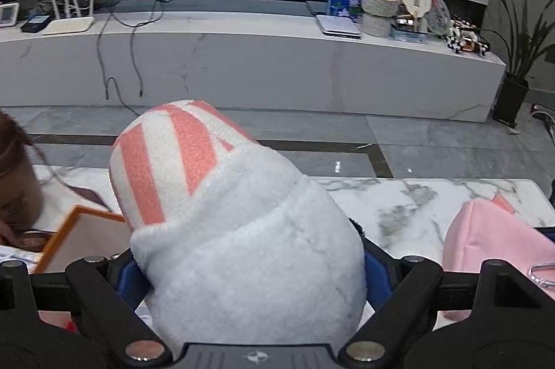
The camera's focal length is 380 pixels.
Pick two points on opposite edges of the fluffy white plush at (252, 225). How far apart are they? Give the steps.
True span ≈ 6.6 cm
Edges: (135, 259), (335, 201)
Span in the image = sqrt((335 - 135)^2 + (259 - 201)^2) = 208 px
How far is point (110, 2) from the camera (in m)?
1.346
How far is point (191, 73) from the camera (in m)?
1.335
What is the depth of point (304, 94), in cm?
140.9
